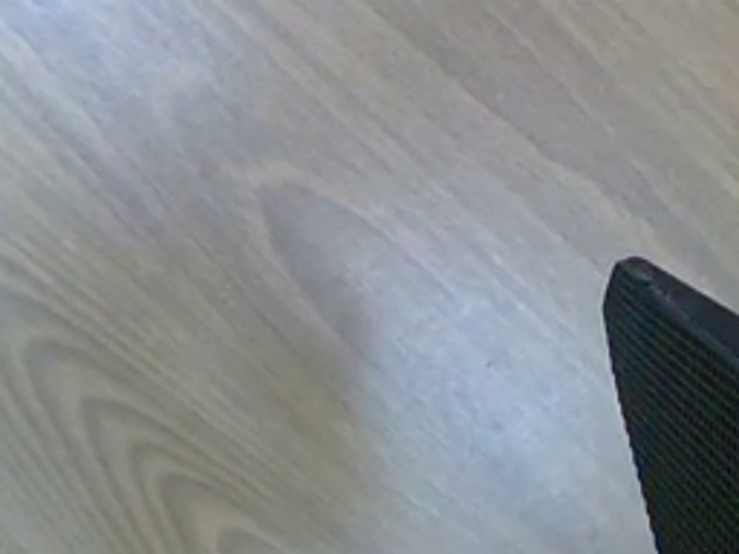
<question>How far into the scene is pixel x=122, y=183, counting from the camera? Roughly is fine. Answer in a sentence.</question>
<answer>The camera is separated from pixel x=122, y=183 by 29 cm.</answer>
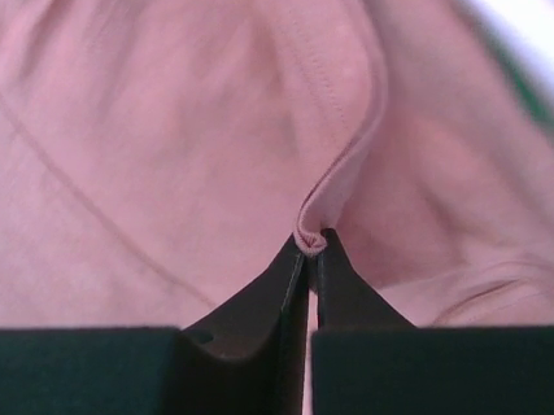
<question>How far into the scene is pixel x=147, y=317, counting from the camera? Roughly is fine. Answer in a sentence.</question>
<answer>The camera is separated from pixel x=147, y=317 by 22 cm.</answer>
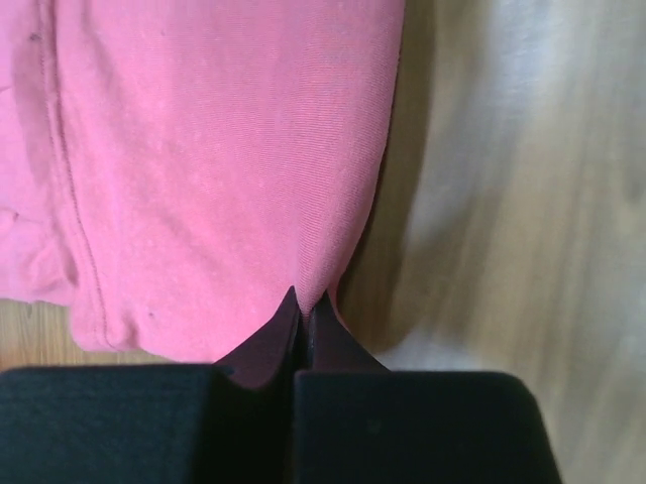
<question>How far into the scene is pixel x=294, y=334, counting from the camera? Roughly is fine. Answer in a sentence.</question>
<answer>The camera is separated from pixel x=294, y=334 by 10 cm.</answer>
